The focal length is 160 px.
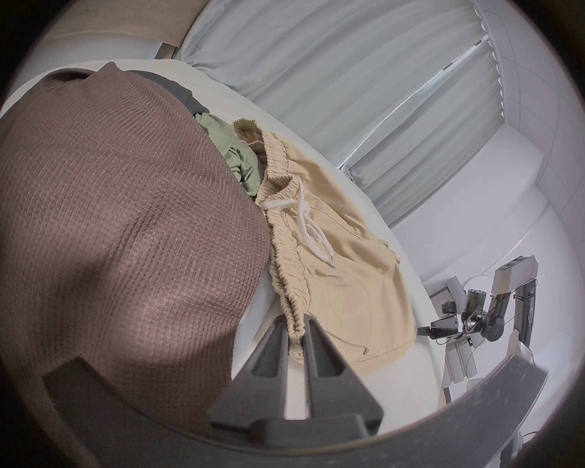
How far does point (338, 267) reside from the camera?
18.7 centimetres

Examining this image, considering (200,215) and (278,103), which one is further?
(278,103)

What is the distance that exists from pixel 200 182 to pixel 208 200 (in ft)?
0.04

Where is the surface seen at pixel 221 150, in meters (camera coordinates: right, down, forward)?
(-0.072, -0.084, 0.140)

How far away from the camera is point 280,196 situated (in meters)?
0.15

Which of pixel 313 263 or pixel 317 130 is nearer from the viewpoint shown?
pixel 313 263

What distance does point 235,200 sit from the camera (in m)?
0.10

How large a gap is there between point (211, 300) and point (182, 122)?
0.446 ft

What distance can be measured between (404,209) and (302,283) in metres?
2.26

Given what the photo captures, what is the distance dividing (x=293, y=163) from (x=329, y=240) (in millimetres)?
108

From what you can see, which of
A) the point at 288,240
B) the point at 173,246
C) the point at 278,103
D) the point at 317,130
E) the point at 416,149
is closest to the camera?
the point at 173,246

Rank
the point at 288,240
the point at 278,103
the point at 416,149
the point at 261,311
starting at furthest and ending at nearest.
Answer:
the point at 416,149, the point at 278,103, the point at 288,240, the point at 261,311

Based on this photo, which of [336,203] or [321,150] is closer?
[336,203]

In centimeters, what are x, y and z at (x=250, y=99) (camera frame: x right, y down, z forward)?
(-26.2, -83.9, 78.5)

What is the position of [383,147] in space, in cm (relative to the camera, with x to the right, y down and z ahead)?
(79.4, -75.8, 115.9)

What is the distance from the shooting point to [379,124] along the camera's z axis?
99.9cm

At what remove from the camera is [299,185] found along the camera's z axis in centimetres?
16.3

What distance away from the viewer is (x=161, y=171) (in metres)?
0.06

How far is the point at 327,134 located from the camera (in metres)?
1.06

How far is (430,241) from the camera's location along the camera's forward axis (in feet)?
5.45

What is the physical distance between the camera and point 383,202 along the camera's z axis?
167.5 centimetres

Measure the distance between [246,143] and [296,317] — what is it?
192mm

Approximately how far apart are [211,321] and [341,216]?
0.686 feet
